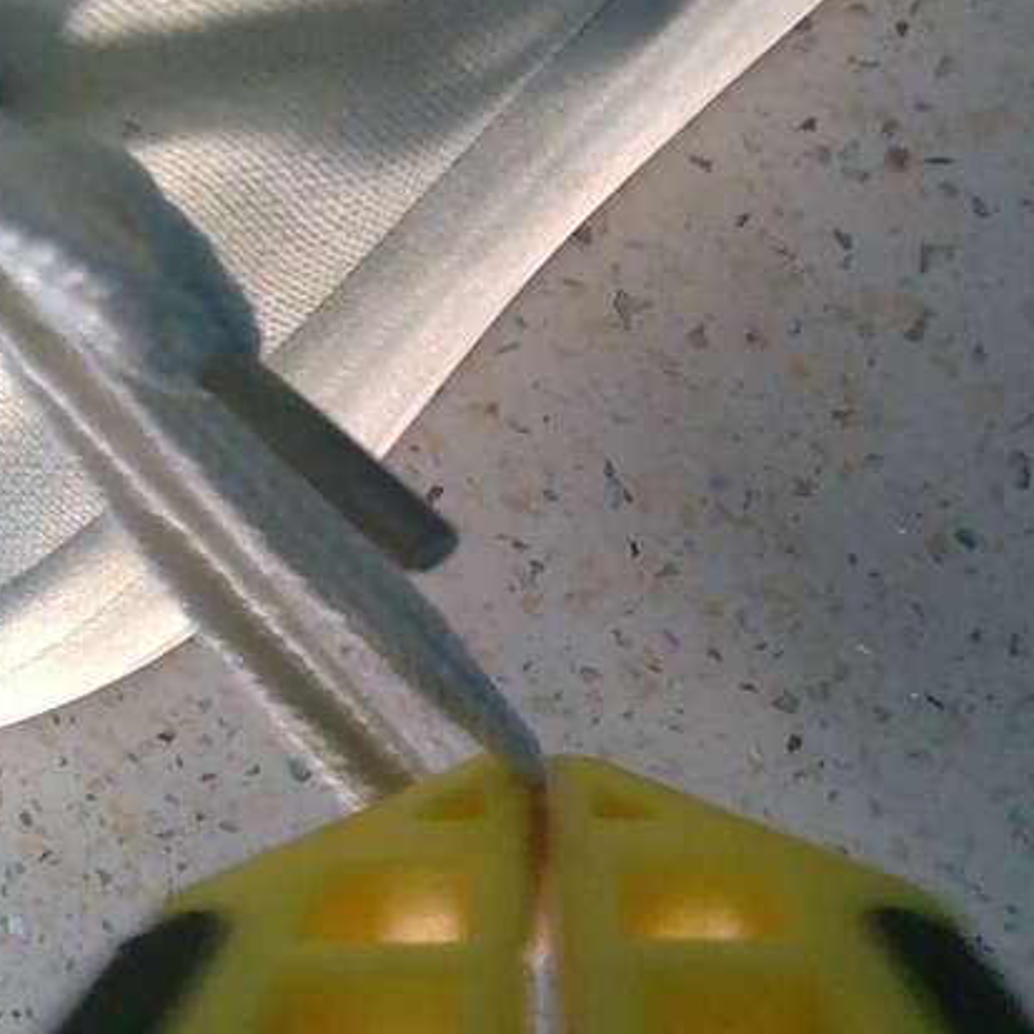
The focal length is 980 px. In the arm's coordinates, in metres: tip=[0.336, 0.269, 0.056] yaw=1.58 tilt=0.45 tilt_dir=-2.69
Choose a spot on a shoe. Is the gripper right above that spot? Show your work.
Shoe: pixel (351, 58)
Going straight down, the gripper lands at: (605, 672)
Error right in the picture ≈ -0.017 m
Error up in the picture ≈ 0.071 m
Picture right, in the arm's axes = (cos(yaw), sin(yaw)) = (cos(1.58), sin(1.58)) = (-0.009, 1.000)
Picture up, in the arm's axes = (-sin(yaw), cos(yaw)) = (-1.000, -0.009)
Move = error right × picture right + error up × picture up = -0.017 × (-0.009, 1.000) + 0.071 × (-1.000, -0.009) = (-0.071, -0.018) m
Goal = tip + move = (0.336, 0.269) + (-0.071, -0.018) = (0.265, 0.251) m
Distance to move = √((-0.071)² + (-0.018)²) = 0.073 m
Lined up (within 0.02 m)? 0.073 ≥ 0.02, so no
